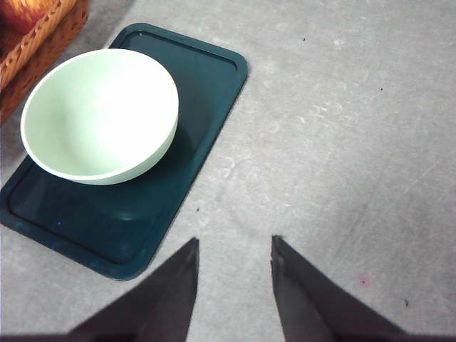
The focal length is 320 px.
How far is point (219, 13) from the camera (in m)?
0.406
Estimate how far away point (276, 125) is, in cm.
34.0
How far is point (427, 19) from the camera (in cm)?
39.4
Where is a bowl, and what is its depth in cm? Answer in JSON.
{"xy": [100, 113], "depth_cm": 33.1}
